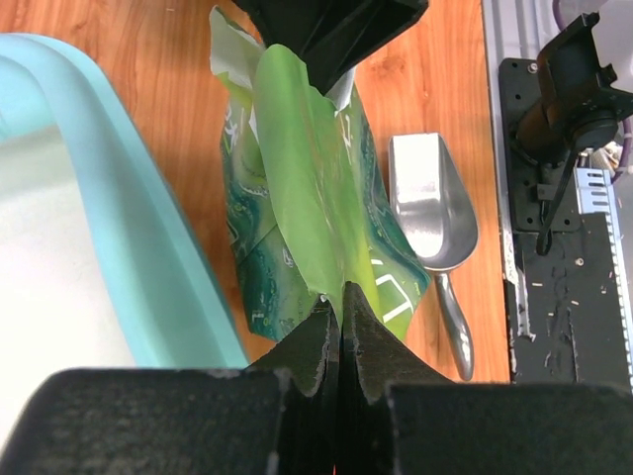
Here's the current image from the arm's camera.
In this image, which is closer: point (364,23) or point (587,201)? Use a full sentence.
For point (364,23) versus point (587,201), closer to the camera is point (364,23).
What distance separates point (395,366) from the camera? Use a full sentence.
Seen from the camera, point (395,366) lies at a depth of 7.9 cm.
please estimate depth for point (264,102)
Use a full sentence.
The camera's distance to point (264,102) comes out to 13.6 cm.
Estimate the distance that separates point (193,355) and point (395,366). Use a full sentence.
A string stretched from point (193,355) to point (395,366) would measure 19.3 cm.
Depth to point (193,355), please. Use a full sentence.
The depth of point (193,355) is 24.7 cm.
